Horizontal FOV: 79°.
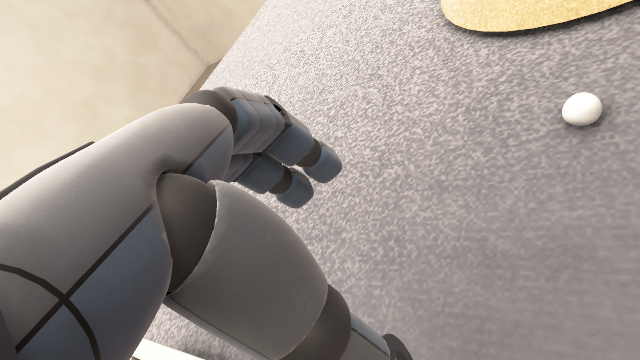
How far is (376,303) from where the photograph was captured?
0.27 meters

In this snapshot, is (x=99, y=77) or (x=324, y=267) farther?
(x=99, y=77)

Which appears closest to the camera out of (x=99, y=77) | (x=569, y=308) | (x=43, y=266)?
(x=43, y=266)

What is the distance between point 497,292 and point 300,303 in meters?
0.18

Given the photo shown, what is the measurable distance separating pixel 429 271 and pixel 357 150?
16.9 centimetres

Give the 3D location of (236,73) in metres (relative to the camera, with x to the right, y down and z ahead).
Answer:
(-0.184, -0.235, 0.850)

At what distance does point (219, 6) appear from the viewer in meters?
4.01

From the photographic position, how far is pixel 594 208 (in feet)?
0.73

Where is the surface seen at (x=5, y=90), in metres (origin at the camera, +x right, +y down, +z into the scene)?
(-2.659, -0.757, 3.260)

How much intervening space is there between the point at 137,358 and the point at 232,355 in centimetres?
8.0

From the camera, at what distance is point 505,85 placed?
0.33 meters

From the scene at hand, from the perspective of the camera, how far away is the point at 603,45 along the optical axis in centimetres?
29.3

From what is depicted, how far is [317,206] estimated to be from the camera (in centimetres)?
37.6

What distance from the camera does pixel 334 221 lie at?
34.7 cm

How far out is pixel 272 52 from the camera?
0.79 meters

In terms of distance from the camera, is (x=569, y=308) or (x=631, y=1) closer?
(x=569, y=308)

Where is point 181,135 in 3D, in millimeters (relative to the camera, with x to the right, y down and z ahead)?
(-30, -10, 85)

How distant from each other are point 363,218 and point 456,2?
28.3 cm

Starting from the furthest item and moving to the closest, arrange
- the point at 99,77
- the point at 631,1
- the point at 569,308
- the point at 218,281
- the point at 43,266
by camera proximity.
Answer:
1. the point at 99,77
2. the point at 631,1
3. the point at 569,308
4. the point at 218,281
5. the point at 43,266

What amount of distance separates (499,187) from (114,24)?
4662 mm

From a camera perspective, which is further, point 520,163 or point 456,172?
point 456,172

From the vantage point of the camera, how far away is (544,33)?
0.34m

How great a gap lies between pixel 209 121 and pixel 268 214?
0.03 m
